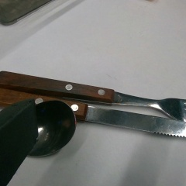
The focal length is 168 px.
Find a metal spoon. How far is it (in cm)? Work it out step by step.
Location: (52, 128)
Edges: (49, 155), (58, 100)
Apparent size = sqrt((58 - 49)**2 + (155 - 100)**2) = 56 px
True size ~ 3.6 cm
Depth = focal length * true size / apparent size = 168 * 3.6 / 56 = 10.8 cm
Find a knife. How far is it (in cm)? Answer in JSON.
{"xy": [93, 114], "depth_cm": 12.9}
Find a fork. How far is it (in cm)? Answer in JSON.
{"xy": [124, 96], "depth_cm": 14.3}
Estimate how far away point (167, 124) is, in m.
0.132
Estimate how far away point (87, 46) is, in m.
0.184
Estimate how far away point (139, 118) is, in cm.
13.3
